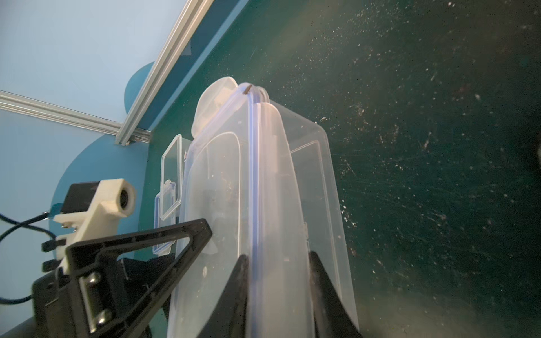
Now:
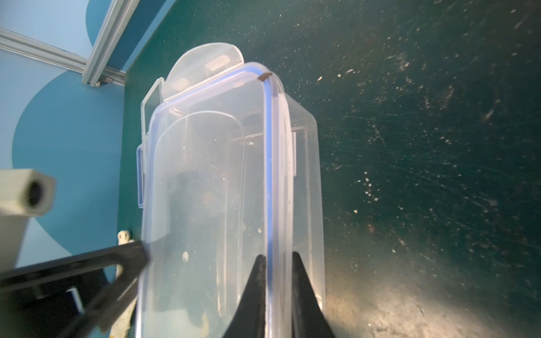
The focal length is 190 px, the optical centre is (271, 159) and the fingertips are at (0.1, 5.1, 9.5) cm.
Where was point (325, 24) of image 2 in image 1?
[303, 86]
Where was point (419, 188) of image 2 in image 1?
[386, 210]
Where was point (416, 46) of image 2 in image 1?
[367, 97]
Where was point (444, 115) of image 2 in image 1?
[394, 147]
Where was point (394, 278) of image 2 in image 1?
[377, 301]
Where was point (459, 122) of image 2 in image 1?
[406, 152]
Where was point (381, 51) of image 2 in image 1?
[343, 102]
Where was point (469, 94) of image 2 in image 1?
[409, 129]
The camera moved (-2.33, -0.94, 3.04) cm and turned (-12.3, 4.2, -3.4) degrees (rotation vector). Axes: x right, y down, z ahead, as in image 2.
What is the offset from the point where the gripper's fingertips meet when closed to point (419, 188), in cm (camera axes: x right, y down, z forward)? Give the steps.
Match in image 1: (386, 210)
Lens distortion: small
Corrected for the turn = (386, 210) rotated by (12.3, -4.2, 3.4) degrees = (362, 173)
Shift in x = 362 - 419 = -57 px
Pixels from centre = 362 - 271 = 91 px
Depth = (focal length × move right - pixels from centre × move ahead) / shift = (190 × (-2.33) - 91 × 3.04) / (-57) = (-442.7 - 276.64) / (-57) = -719.34 / (-57) = 12.6 cm
Right of the camera = (x - centre x) × depth / focal length = (419 - 271) × 12.6 / 190 = 9.8 cm
Down from the camera = (y - centre y) × depth / focal length = (188 - 159) × 12.6 / 190 = 1.9 cm
From the fingertips = (right, down, depth) - fingertips = (9.8, 1.9, 12.6) - (0.1, 5.1, 9.5) = (9.7, -3.2, 3.1) cm
Between the fingers? no
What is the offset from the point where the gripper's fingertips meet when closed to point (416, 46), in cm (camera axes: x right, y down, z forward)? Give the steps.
Match in image 1: (367, 97)
Lens distortion: small
Corrected for the turn = (367, 97) rotated by (12.3, -4.2, 3.4) degrees = (363, 57)
Shift in x = 363 - 416 = -53 px
Pixels from centre = 363 - 271 = 92 px
Depth = (focal length × move right - pixels from centre × move ahead) / shift = (190 × (-2.33) - 92 × 3.04) / (-53) = (-442.7 - 279.68) / (-53) = -722.38 / (-53) = 13.6 cm
Right of the camera ≈ 10.4 cm
Down from the camera ≈ -7.6 cm
From the fingertips = (right, down, depth) - fingertips = (10.4, -7.6, 13.6) - (0.1, 5.1, 9.5) = (10.3, -12.7, 4.1) cm
Between the fingers? no
